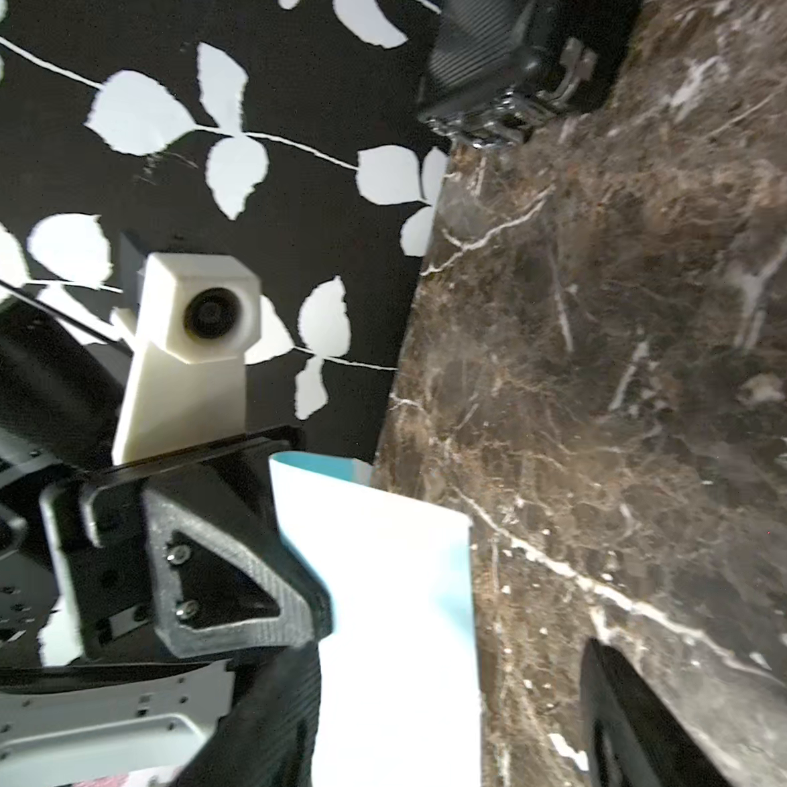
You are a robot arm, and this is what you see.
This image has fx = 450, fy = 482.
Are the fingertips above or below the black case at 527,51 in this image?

below

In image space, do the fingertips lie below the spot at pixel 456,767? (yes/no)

no

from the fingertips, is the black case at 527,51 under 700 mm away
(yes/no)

yes

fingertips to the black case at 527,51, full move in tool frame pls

49 mm to the right, then 146 mm up, then 275 mm forward

